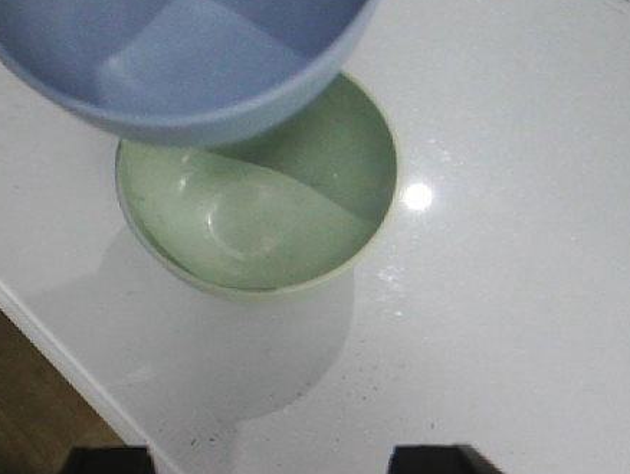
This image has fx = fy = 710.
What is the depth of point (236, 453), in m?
0.346
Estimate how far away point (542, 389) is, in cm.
35.9
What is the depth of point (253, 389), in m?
0.357
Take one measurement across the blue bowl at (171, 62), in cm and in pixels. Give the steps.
Physical size ≈ 10.7 cm
Edge pixels: (5, 62), (343, 62)
Size in pixels = 343 − 5 = 338 px
